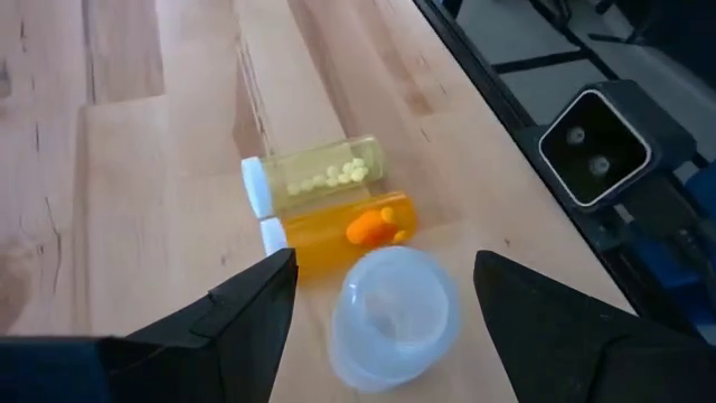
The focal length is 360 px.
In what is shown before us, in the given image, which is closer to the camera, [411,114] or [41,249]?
[41,249]

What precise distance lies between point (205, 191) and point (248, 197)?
0.070ft

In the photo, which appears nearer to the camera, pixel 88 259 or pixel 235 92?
pixel 88 259

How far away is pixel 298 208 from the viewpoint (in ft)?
0.558

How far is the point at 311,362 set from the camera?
0.457 feet

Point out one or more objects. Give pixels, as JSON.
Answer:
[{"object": "upright white bottle", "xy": [392, 314]}]

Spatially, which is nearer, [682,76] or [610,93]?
[610,93]

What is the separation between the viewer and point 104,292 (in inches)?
5.71

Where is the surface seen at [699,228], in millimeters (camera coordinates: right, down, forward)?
(142, 10, 150)

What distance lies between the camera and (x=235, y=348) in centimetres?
6.3

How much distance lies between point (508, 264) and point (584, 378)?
0.033 metres

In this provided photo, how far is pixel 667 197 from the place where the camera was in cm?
15.5

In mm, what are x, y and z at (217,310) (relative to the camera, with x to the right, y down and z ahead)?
(-26, 20, 67)

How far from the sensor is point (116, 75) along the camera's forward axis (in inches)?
8.27

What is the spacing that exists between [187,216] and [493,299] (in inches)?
5.38

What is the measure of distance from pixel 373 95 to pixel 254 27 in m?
0.100

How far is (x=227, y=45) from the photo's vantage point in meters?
0.234

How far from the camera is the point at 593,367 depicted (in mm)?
63
